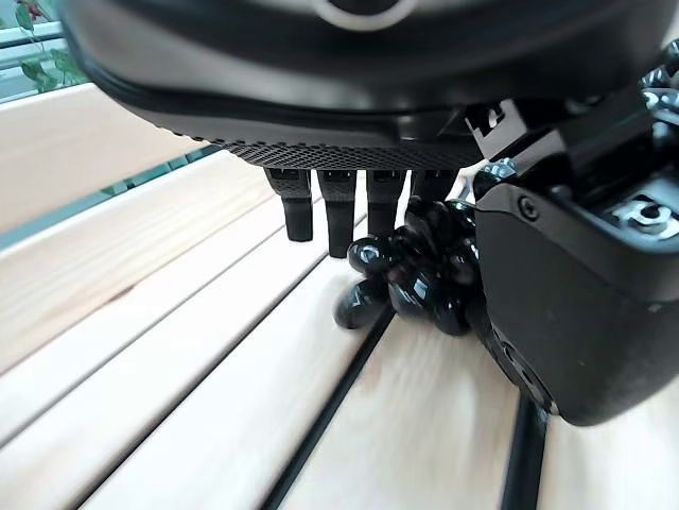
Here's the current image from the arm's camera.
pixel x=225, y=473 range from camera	113 mm
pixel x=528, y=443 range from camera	104 mm
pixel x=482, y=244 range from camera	77 mm
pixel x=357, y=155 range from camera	76 mm
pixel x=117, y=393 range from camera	157 mm
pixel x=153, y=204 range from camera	253 mm
